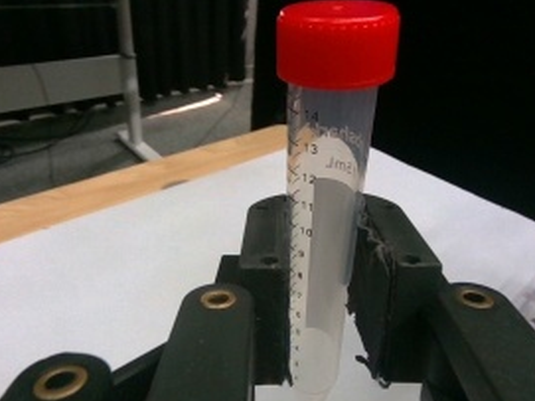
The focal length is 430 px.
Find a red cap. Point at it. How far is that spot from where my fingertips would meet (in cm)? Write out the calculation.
Where the fingertips would meet: pixel (316, 246), depth ~ 11.4 cm
Red cap: pixel (340, 32), depth ~ 6.0 cm
Forward = object depth - fingertip depth = 6.0 - 11.4 = -5.4 cm
Right of the fingertips ~ -0.1 cm
Down from the fingertips ~ -3.3 cm
Total distance = sqrt(forward**2 + right**2 + down**2) = sqrt((-5.4)**2 + (-0.1)**2 + (-3.3)**2) = 6.3 cm
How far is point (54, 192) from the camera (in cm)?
46.4
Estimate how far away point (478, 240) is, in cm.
42.9
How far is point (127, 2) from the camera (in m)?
1.526
